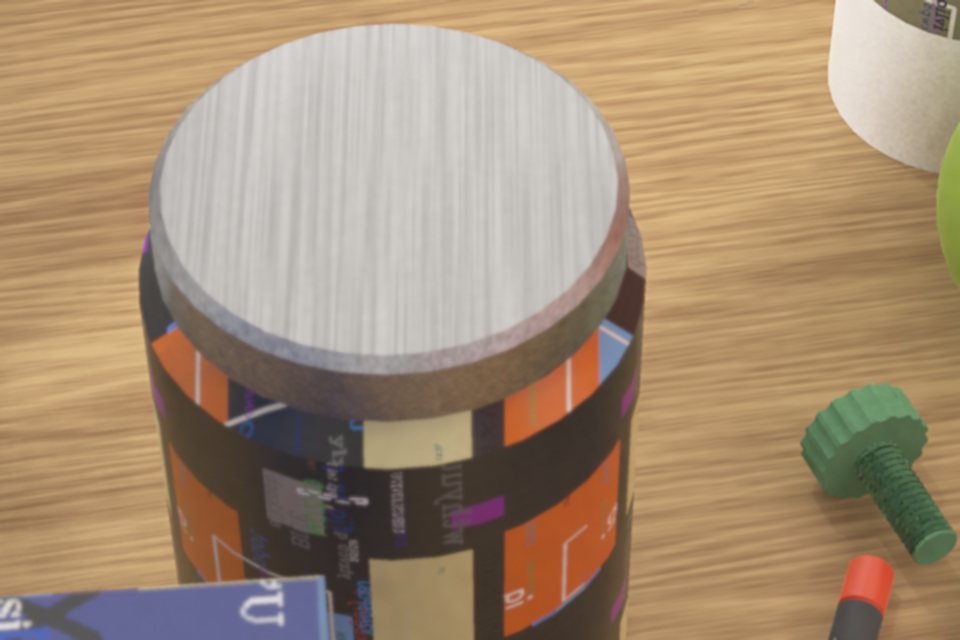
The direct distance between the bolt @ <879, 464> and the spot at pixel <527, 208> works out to 15.3 centimetres.
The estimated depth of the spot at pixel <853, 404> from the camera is 57.2 centimetres.
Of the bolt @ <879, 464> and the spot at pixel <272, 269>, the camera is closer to the spot at pixel <272, 269>.
